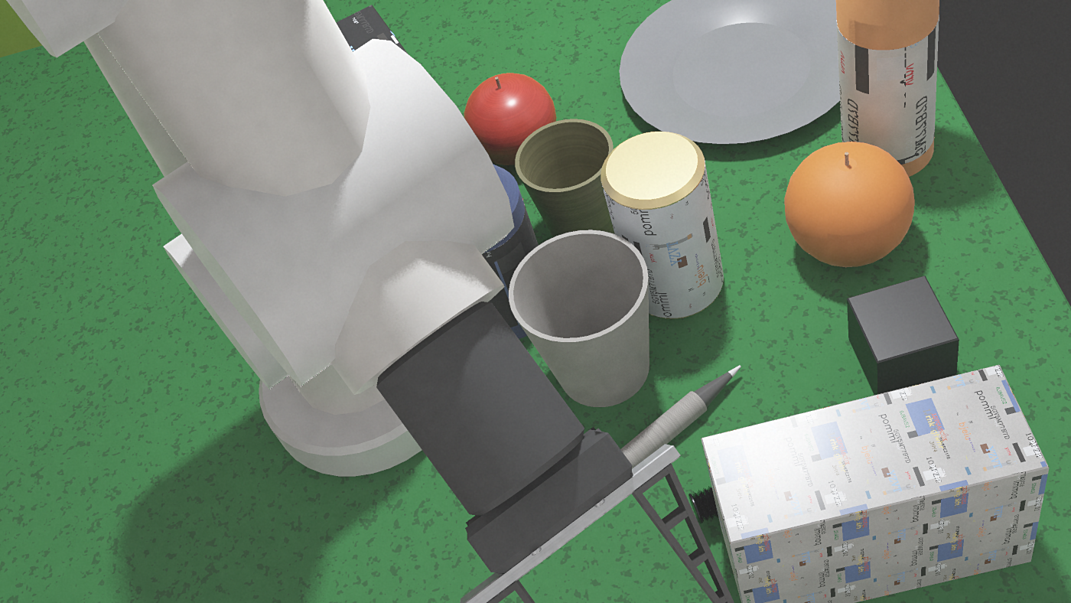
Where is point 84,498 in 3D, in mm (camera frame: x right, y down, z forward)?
(-316, 138, 875)

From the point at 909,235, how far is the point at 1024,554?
24.9cm

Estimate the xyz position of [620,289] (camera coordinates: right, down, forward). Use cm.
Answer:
(5.6, -0.8, 82.1)

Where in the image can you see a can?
[666,219]

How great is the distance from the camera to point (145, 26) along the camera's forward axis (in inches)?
17.76

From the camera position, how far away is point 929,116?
0.855 metres

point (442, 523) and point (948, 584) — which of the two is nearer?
point (948, 584)

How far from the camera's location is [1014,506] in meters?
0.645

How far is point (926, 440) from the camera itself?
2.105 feet

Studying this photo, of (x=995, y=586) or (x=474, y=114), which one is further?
(x=474, y=114)

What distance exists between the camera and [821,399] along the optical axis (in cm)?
79.3

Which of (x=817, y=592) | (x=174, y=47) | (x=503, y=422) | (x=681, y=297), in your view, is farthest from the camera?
(x=681, y=297)

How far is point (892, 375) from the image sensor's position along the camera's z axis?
761 mm

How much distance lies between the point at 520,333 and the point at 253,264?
0.397m

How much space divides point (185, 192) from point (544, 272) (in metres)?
0.342

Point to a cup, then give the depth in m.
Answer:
(564, 167), 0.913 m

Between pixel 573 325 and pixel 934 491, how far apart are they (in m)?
0.294

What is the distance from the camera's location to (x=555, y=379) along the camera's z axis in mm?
849

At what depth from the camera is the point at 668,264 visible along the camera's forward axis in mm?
806
